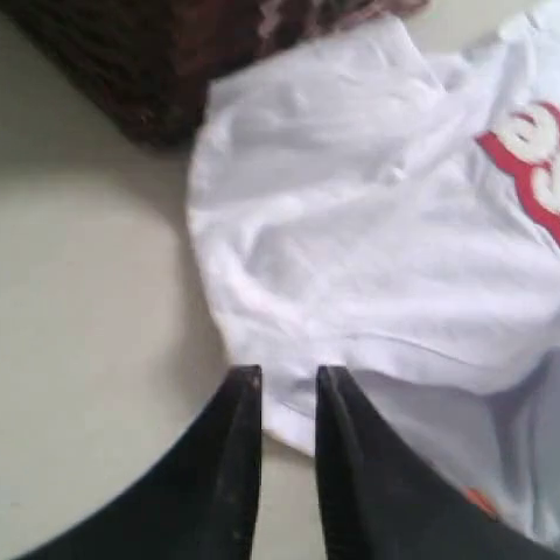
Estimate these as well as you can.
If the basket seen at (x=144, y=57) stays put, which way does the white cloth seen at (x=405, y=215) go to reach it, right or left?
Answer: left
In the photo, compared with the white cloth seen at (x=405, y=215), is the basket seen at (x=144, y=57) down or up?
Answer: up
